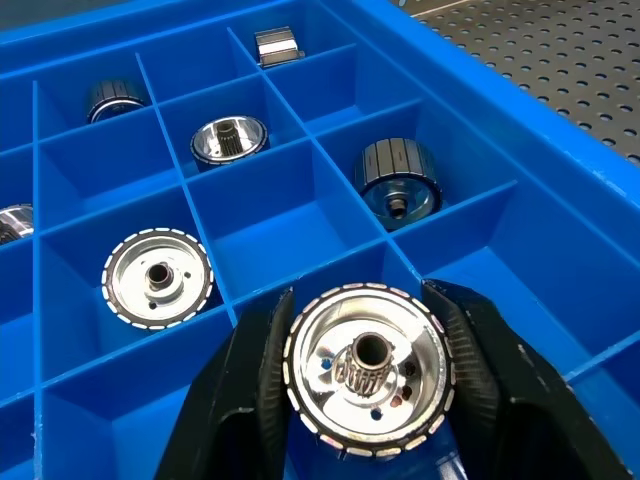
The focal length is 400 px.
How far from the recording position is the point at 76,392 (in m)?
0.112

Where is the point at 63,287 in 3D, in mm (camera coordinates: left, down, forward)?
(93, 16, 141)

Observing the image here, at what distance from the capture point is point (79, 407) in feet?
0.383

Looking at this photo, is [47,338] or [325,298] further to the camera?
[47,338]

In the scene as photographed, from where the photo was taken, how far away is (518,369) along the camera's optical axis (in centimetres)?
6.7

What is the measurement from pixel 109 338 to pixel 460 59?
17.3 centimetres

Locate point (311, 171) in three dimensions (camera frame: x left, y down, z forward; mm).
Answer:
(4, -31, 172)

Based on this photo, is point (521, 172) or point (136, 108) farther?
point (136, 108)

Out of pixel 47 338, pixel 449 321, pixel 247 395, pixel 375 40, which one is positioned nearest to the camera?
pixel 247 395

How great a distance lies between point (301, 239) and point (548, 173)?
0.098m

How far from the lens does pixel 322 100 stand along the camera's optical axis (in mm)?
209

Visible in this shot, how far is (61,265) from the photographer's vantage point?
146 millimetres

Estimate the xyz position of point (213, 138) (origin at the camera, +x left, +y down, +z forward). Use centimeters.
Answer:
(4.9, -4.8, 17.9)

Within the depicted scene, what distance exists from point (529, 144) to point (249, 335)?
0.346 ft

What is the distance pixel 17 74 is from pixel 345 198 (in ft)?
0.564

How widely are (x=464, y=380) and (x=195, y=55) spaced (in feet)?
0.691

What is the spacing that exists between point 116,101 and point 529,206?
188 mm

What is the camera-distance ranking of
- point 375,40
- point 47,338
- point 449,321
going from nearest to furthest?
point 449,321 < point 47,338 < point 375,40

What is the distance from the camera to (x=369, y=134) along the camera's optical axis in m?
0.169

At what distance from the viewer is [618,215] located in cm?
10.6

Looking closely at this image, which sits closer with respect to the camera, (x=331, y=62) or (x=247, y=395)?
(x=247, y=395)

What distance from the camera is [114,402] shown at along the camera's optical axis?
12.5cm

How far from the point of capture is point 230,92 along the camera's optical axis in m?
0.185
